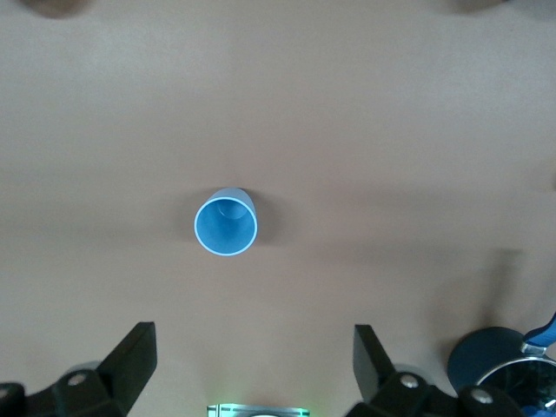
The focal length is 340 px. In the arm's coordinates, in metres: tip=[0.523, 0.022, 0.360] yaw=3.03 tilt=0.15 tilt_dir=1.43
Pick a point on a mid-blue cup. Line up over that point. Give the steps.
Mid-blue cup: pixel (227, 228)
Spot straight below the gripper: (271, 185)
Error right in the image ≈ -0.066 m
Error up in the image ≈ -0.056 m
Image right, in the arm's axes = (cos(yaw), sin(yaw)) = (cos(3.03), sin(3.03)) = (-0.994, 0.111)
Image up, in the arm's axes = (-sin(yaw), cos(yaw)) = (-0.111, -0.994)
Move = error right * image right + error up * image up = -0.066 * (-0.994, 0.111) + (-0.056) * (-0.111, -0.994) = (0.072, 0.048) m
New position = tip + move = (0.523, 0.022) + (0.072, 0.048) = (0.595, 0.070) m
Length of the move = sqrt(0.072^2 + 0.048^2) = 0.087 m
Already lined up (within 0.02 m)? 0.087 >= 0.02, so no
